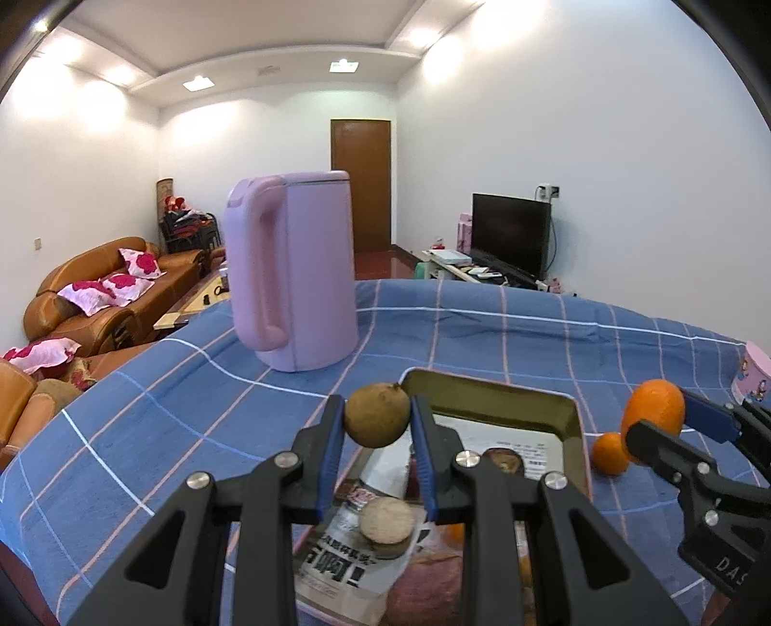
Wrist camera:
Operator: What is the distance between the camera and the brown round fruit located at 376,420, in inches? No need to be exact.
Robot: 4 in
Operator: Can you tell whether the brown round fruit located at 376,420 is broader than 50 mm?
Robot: no
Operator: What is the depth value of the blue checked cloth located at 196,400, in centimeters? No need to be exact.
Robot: 25 cm
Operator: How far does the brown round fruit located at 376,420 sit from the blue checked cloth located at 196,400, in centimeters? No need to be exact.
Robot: 24 cm
